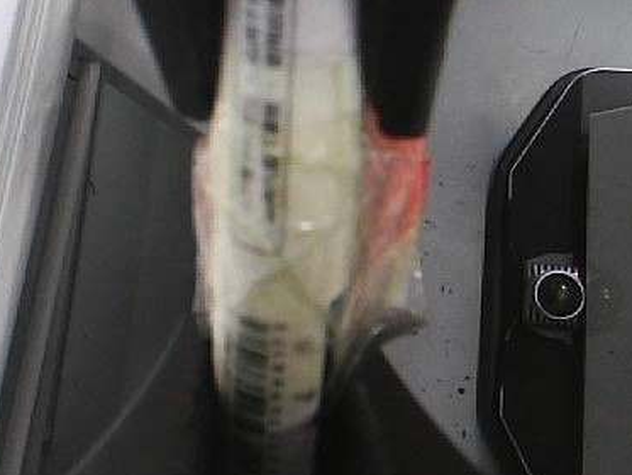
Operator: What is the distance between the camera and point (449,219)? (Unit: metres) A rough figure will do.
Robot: 1.07 metres
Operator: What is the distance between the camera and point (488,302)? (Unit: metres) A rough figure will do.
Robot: 1.01 metres
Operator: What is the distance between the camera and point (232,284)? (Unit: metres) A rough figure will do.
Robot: 0.09 metres
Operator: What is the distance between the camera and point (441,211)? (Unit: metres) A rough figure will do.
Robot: 1.07 metres
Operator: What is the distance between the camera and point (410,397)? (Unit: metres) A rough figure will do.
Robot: 0.09 metres
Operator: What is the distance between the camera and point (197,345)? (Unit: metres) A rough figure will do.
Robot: 0.10 metres
